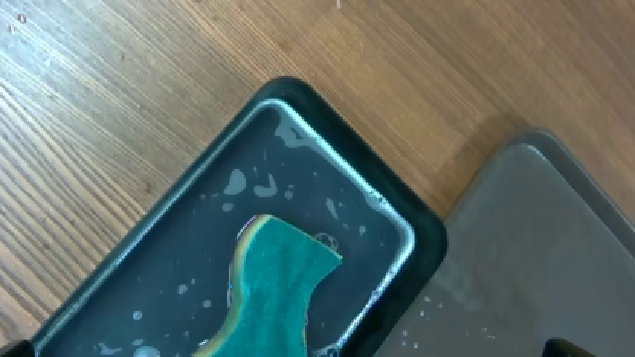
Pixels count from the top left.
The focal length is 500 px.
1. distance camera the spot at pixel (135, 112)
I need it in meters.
0.340m
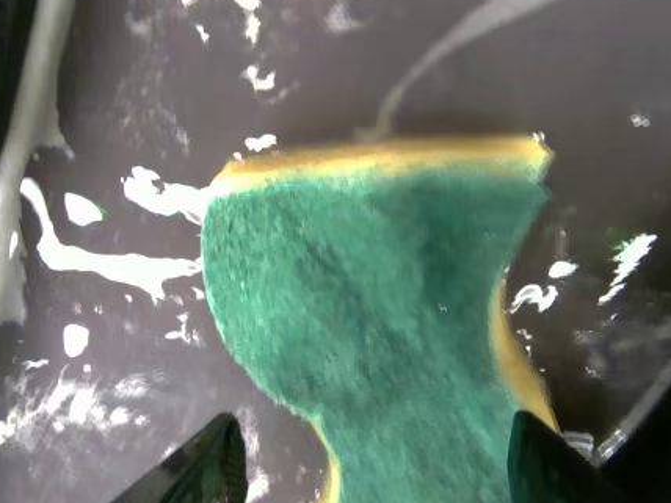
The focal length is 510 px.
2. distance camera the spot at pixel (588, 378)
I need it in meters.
0.132m
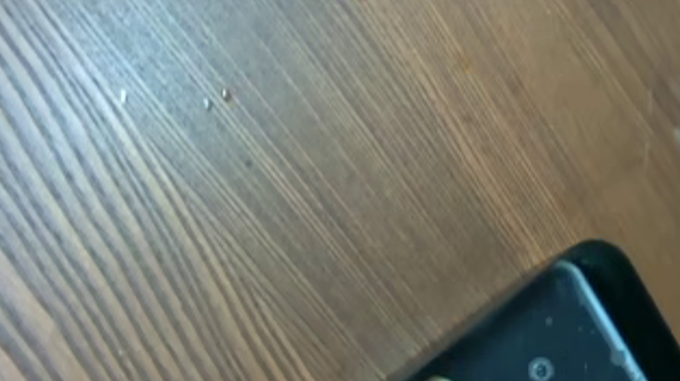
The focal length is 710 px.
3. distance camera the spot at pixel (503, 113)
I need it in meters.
0.367m
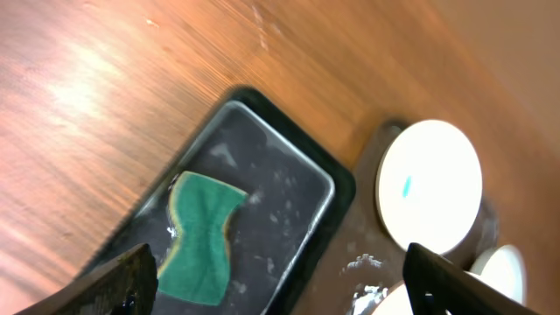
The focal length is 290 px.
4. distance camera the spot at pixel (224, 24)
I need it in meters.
0.329m
